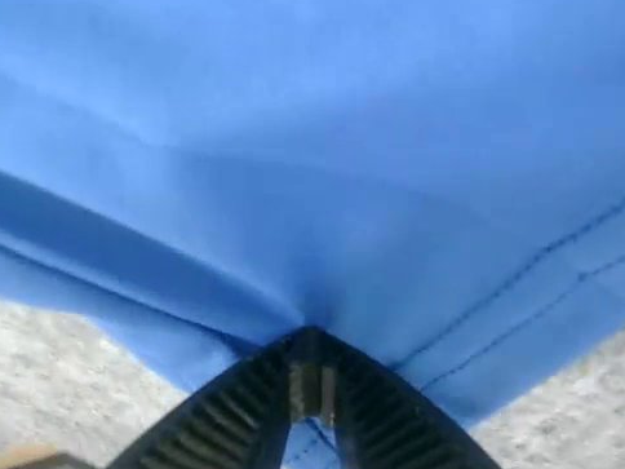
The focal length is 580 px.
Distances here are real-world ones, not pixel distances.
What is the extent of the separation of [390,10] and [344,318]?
0.060m

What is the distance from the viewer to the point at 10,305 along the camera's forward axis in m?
0.146

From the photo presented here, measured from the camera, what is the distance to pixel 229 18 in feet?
0.285

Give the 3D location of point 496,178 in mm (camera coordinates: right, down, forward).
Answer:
(29, -9, 91)

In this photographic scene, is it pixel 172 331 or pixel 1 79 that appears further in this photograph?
pixel 172 331

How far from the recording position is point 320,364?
0.375 feet

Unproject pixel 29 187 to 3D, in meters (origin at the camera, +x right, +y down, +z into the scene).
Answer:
(-0.054, -0.009, 0.118)

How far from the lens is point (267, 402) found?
10.3 centimetres

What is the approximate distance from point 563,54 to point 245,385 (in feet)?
0.244

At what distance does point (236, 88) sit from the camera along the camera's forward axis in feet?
0.307

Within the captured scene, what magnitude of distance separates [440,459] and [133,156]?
74mm

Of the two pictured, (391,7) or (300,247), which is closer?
(391,7)

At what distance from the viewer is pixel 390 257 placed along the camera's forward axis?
0.106 metres

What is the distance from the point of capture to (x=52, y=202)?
0.392 ft

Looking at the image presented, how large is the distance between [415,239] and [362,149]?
20 mm

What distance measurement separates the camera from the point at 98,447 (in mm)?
182

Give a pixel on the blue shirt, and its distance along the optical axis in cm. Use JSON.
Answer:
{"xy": [346, 136], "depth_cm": 9.4}

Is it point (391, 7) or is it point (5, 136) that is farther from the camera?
point (5, 136)
